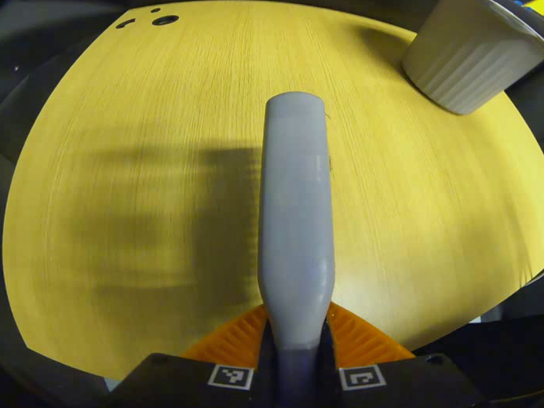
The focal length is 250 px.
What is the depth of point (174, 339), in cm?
17.5
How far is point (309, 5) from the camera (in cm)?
46.6
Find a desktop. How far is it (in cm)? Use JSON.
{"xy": [150, 140], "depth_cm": 24.6}
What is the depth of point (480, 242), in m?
0.295
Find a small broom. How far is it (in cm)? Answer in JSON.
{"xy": [295, 218], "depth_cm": 11.1}
